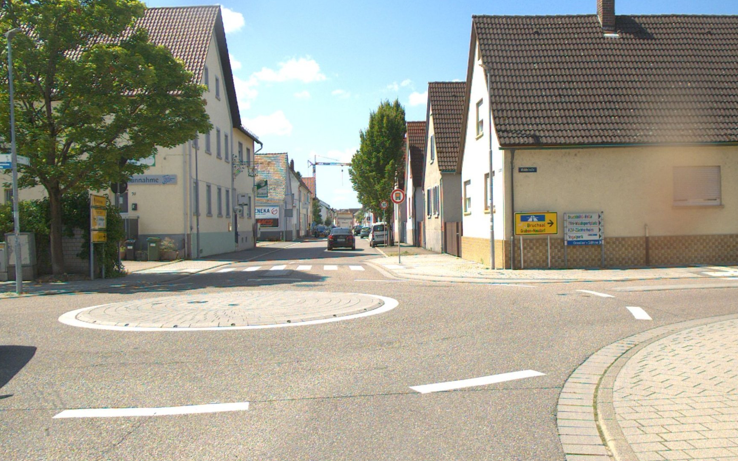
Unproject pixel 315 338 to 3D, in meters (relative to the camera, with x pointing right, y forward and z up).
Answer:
(-0.71, 9.11, -1.36)

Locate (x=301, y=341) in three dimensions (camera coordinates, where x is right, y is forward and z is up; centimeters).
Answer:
(-87, 892, -137)

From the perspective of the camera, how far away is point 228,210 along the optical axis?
44332 millimetres

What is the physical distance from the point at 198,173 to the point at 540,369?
104 ft

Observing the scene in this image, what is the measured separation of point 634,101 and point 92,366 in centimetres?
2053

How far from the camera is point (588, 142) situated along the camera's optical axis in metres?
21.9

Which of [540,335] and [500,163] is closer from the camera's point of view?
[540,335]

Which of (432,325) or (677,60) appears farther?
(677,60)

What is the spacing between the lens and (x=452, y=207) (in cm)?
3574

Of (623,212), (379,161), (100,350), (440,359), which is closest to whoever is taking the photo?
(440,359)

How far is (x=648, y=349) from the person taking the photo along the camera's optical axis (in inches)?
312

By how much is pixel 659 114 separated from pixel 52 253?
67.4 ft

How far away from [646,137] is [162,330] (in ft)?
57.4

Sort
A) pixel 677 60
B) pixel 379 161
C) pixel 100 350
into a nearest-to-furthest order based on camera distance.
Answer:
pixel 100 350 → pixel 677 60 → pixel 379 161

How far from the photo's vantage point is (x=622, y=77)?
23.8 metres

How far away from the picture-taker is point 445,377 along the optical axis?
22.4ft

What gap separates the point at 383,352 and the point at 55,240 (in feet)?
53.7

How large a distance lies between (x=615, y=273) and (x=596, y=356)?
1257 centimetres

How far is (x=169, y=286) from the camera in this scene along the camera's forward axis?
18.9 m

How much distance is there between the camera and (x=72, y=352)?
867 centimetres

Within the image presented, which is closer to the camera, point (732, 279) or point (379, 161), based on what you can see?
point (732, 279)

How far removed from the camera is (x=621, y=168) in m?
22.2

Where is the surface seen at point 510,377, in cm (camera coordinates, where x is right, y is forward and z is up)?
(140, 678, -139)
